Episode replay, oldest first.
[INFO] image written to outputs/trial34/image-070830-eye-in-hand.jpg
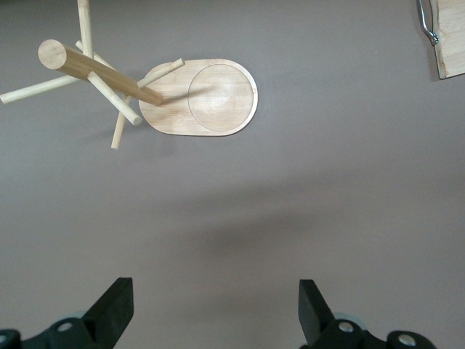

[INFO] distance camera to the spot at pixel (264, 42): 50 centimeters.
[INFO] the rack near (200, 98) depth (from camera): 51 centimeters.
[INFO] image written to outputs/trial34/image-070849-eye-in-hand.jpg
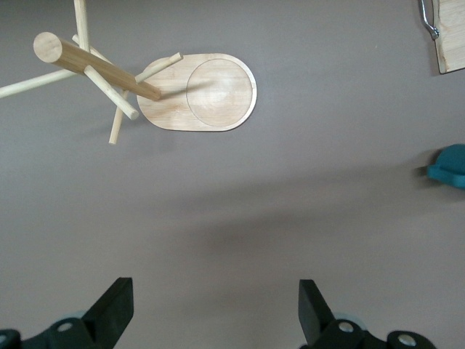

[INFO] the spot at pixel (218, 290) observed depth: 58 centimeters.
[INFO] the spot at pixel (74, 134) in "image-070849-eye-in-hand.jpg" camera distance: 53 centimeters.
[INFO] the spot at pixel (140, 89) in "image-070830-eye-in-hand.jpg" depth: 40 centimeters.
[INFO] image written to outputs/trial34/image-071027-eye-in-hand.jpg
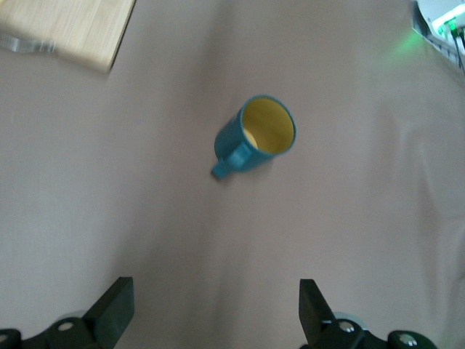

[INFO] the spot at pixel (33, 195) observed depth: 31 centimeters.
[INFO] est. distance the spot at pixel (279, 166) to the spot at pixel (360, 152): 20 centimeters.
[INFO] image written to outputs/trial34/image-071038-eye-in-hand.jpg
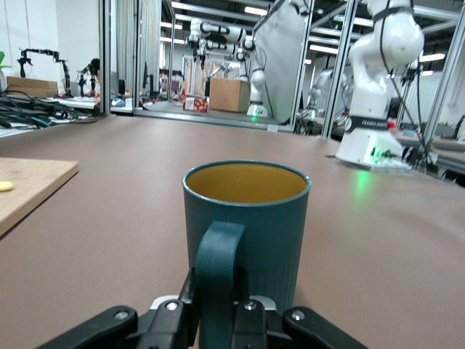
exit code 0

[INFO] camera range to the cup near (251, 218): 13 centimeters.
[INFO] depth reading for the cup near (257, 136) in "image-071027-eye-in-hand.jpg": 41 centimeters.
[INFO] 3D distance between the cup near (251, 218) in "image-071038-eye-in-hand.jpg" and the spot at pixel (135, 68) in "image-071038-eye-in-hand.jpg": 208 centimeters.
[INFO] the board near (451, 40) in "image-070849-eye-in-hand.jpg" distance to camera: 47 centimeters.
